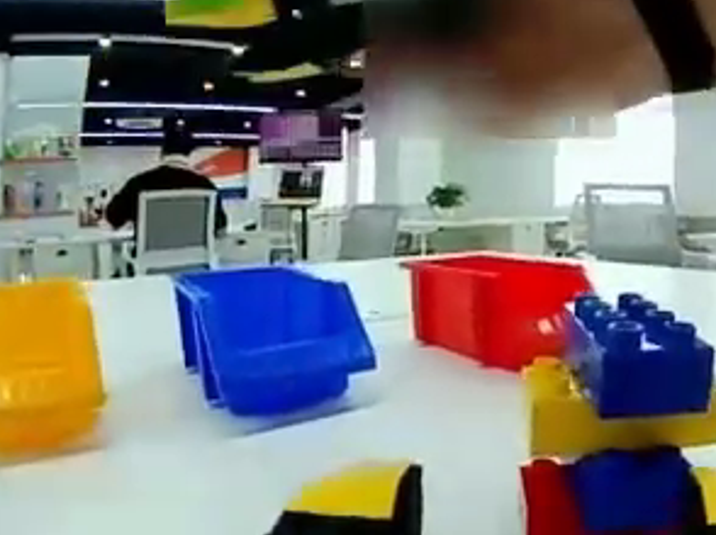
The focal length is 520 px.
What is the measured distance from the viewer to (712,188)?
12.953 ft

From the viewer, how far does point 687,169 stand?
413.6 cm

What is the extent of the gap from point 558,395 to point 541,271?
359mm

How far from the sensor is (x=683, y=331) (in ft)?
0.383

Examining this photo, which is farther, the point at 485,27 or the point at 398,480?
the point at 485,27

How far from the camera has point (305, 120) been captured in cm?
342.8

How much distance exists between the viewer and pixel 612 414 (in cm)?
11.9

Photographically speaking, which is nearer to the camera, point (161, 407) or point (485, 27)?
point (485, 27)

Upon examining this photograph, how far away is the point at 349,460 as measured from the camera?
269mm

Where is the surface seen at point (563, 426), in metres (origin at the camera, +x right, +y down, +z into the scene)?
(0.056, 0.047, 0.134)

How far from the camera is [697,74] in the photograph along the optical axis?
0.524 feet

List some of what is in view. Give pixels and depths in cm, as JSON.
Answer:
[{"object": "white desk", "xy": [157, 499], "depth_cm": 22.6}, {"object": "stacked toy blocks", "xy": [624, 451], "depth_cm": 12.8}]

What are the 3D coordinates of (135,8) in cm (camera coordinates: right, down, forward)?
(-224.2, -221.0, 398.7)

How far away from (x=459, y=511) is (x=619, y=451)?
103 mm

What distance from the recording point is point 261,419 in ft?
1.078

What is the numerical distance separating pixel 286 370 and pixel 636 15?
0.912ft

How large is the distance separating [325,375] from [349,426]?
0.043 m
